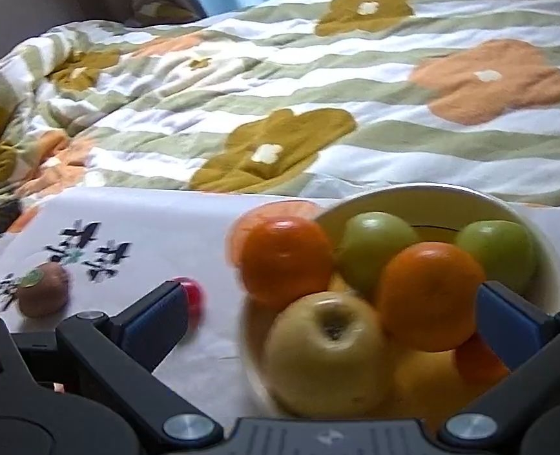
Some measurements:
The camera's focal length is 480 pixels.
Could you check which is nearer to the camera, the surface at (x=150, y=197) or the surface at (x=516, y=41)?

the surface at (x=150, y=197)

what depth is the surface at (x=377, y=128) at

about 76.1 centimetres

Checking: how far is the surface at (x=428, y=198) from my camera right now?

about 33.4 centimetres

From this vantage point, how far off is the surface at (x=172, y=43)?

about 127.0 centimetres

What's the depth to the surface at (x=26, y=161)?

about 108.5 centimetres

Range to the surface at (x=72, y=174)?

about 104.4 centimetres

